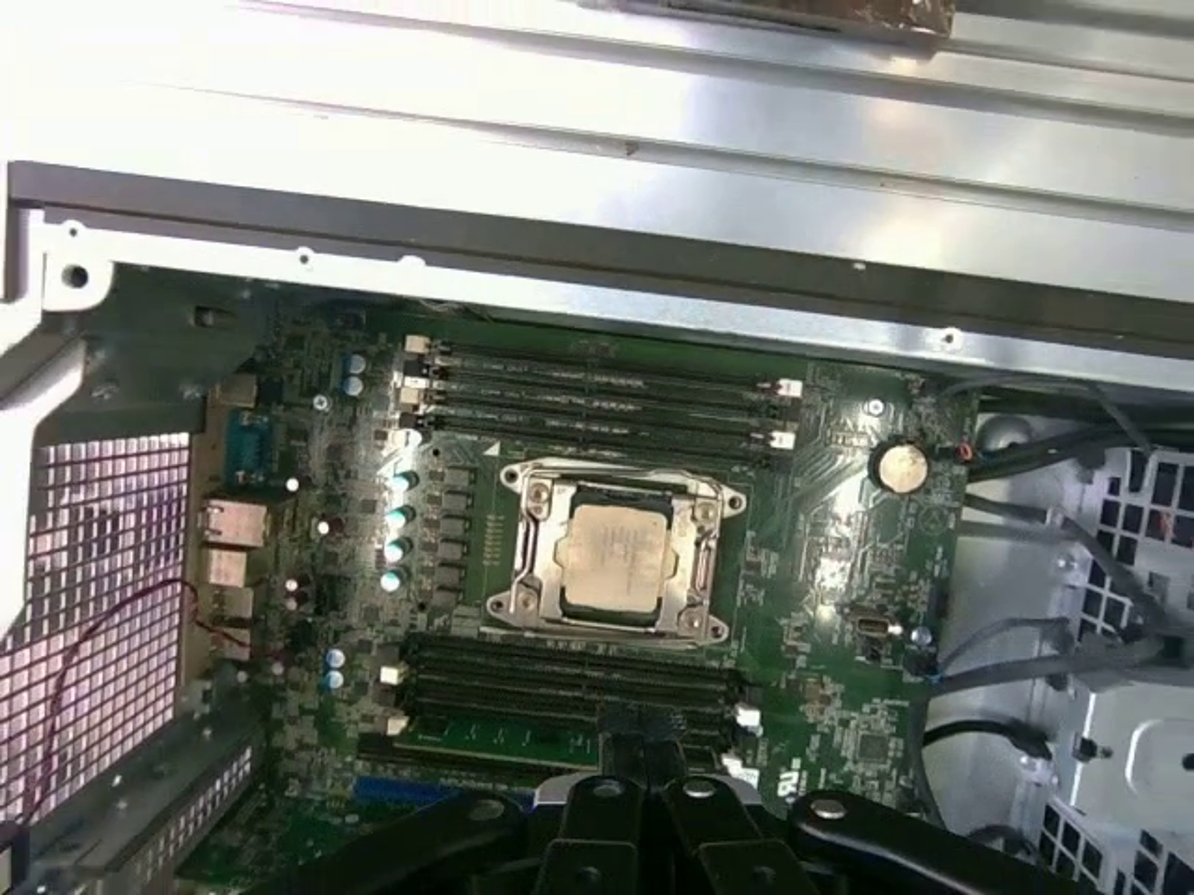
> gripper aperture needed for the coin battery located at (x=902, y=463) (mm)? Number only.
24
> What depth does the camera see the coin battery located at (x=902, y=463) at (mm)? Number only.
305
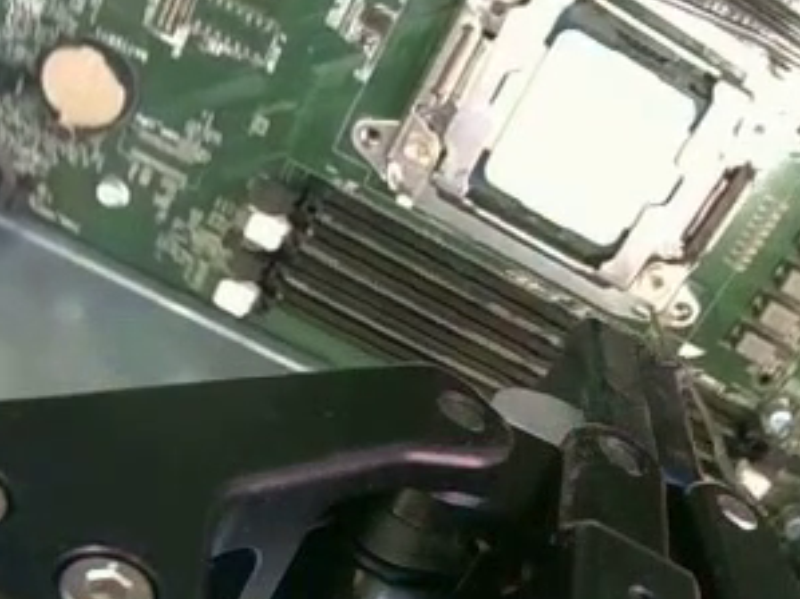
> gripper aperture needed for the cpu located at (x=597, y=132) (mm)? Number only.
43
> What depth does the camera see the cpu located at (x=597, y=132) at (mm)? Number only.
261
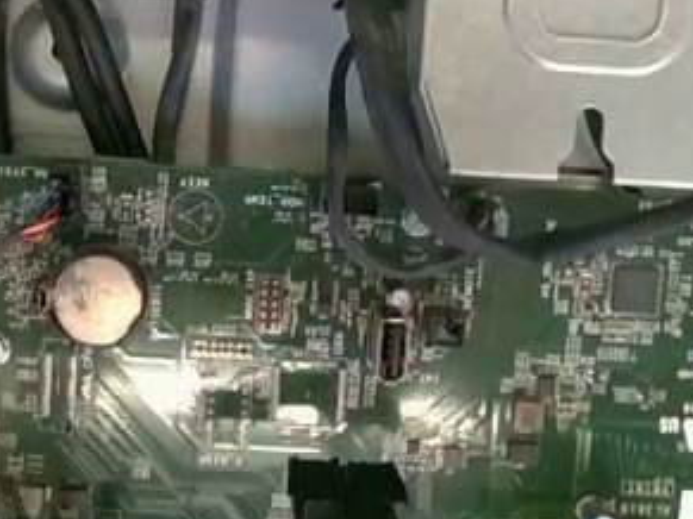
> gripper aperture needed for the round coin battery located at (x=98, y=298) (mm)? Number only.
23
> What depth does the camera see the round coin battery located at (x=98, y=298) at (mm)? Number only.
209
